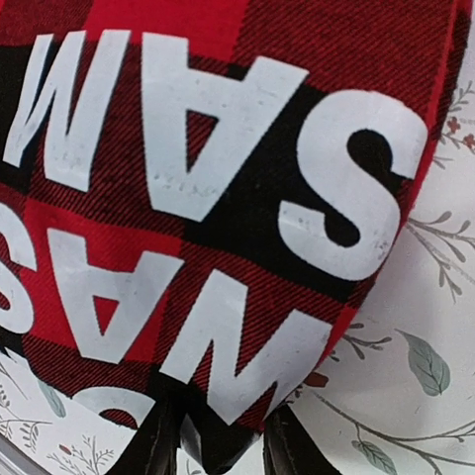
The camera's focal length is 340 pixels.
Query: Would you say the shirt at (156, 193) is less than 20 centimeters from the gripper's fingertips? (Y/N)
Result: Y
